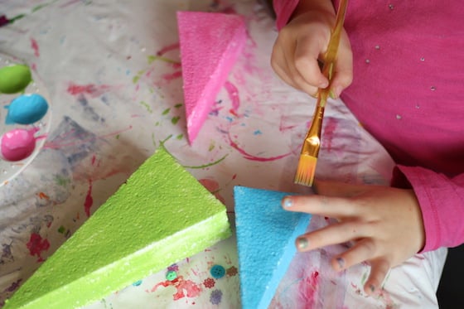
The actual distance between the pink styrofoam triangle located at (207, 59) and the spot at pixel (223, 187) is close to 0.125 m.
The z-distance from the camera to the pink styrofoam triangle located at (207, 59) is 0.629 m.
Taking depth into account, the spot at pixel (59, 11) and the spot at pixel (45, 84) are 0.097 m apart.
From the look of it, the spot at pixel (45, 84) is 0.638 m from the camera.
Between the spot at pixel (59, 11) and the spot at pixel (428, 67), the object deeper in the scene is the spot at pixel (59, 11).
Relative to the camera, the spot at pixel (223, 187) sits at a depth of 0.576 m.
